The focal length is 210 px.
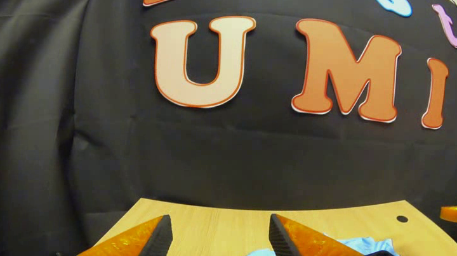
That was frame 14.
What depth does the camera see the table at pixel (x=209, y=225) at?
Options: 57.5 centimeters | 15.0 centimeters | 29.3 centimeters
57.5 centimeters
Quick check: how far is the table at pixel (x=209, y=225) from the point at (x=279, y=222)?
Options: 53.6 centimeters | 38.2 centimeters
53.6 centimeters
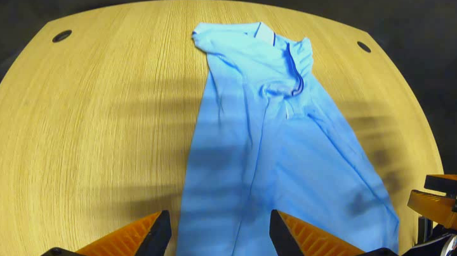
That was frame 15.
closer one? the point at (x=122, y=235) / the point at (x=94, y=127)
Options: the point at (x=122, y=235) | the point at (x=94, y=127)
the point at (x=122, y=235)
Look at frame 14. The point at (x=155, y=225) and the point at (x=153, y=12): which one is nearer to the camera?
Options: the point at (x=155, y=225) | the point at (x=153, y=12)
the point at (x=155, y=225)
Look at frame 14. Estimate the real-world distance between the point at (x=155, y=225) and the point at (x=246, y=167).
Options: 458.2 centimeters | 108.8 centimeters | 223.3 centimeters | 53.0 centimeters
53.0 centimeters
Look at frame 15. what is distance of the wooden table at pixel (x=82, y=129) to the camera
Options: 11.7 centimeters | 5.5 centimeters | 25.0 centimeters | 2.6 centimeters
25.0 centimeters
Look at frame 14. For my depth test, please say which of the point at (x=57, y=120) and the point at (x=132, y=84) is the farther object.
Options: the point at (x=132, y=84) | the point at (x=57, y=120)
the point at (x=132, y=84)
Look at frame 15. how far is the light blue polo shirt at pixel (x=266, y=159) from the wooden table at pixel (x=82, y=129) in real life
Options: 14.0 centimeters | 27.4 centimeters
27.4 centimeters
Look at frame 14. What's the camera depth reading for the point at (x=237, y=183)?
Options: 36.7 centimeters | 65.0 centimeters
65.0 centimeters
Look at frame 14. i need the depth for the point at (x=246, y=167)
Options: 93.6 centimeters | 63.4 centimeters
63.4 centimeters
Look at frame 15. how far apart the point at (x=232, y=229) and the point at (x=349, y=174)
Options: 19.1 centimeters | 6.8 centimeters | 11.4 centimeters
19.1 centimeters
